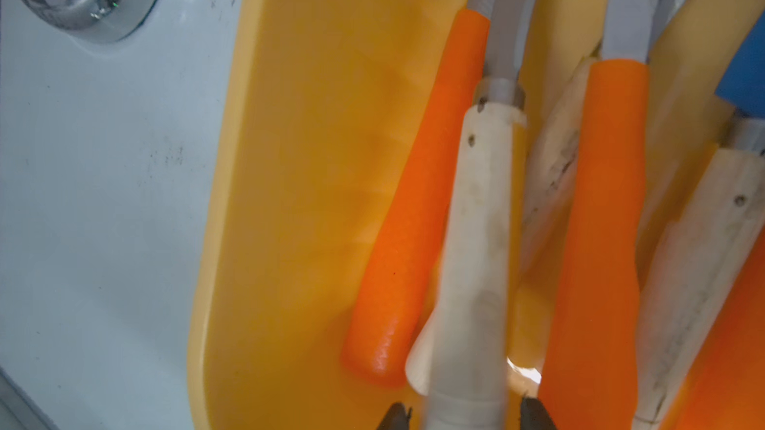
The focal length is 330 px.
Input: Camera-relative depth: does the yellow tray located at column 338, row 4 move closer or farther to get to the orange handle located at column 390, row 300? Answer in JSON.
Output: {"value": "farther"}
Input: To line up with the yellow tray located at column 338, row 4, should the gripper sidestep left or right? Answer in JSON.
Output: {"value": "left"}
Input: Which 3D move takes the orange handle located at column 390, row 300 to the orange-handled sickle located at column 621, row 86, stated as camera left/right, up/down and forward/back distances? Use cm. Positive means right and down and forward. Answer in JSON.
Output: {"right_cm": 6.9, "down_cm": -6.5, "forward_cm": -5.1}
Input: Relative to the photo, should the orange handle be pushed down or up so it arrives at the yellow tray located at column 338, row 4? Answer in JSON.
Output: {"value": "up"}
